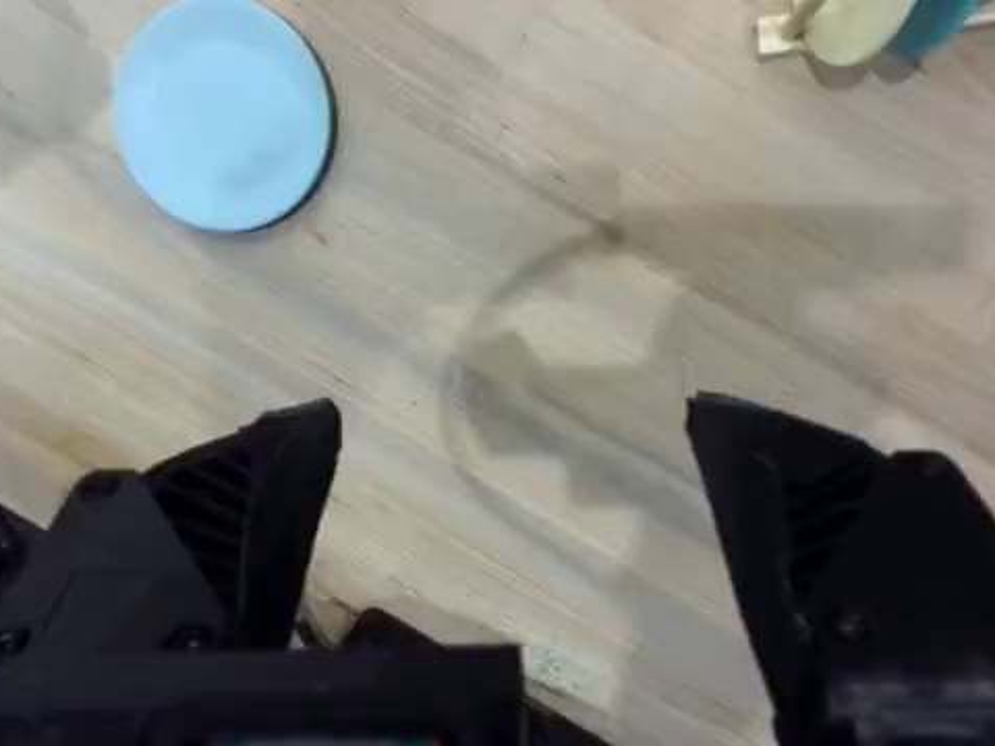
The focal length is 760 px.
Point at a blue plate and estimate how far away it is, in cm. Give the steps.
Location: (222, 112)
Edges: (110, 116), (334, 116)
Size in the image = 334 - 110 = 224 px
Real size ≈ 12.0 cm
Depth = focal length × real size / size in the image = 760 × 12.0 / 224 = 40.7 cm
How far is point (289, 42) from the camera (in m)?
0.37
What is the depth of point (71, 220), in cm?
41.2
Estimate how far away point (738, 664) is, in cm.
41.6
